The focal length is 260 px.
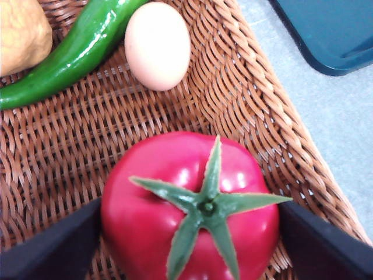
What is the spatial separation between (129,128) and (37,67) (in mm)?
70

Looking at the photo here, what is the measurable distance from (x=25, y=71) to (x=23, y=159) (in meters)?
0.059

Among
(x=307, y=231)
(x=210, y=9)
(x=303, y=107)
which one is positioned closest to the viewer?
(x=307, y=231)

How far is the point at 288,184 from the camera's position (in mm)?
139

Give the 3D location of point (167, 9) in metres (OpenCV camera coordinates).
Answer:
(-0.015, -0.083, 0.168)

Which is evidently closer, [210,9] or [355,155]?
[210,9]

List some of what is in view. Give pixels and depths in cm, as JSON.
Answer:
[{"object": "pale egg", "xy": [157, 45], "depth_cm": 16.3}, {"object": "orange-yellow fruit", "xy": [20, 32], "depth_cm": 14.9}, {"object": "green pepper", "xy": [70, 50], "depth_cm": 17.6}, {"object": "tomato", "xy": [189, 207], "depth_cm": 9.3}]

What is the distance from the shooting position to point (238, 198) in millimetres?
95

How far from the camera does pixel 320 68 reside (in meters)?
0.213

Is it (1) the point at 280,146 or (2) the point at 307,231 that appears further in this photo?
(1) the point at 280,146

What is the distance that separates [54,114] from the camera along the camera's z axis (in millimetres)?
187

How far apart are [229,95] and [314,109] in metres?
0.085

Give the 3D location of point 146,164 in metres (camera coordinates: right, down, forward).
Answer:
(-0.018, 0.010, 0.105)

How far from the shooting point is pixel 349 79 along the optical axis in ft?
0.707

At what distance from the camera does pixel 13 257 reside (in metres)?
0.076

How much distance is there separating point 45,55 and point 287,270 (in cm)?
20.0

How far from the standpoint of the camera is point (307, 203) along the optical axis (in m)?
0.131

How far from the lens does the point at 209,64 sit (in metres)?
0.172
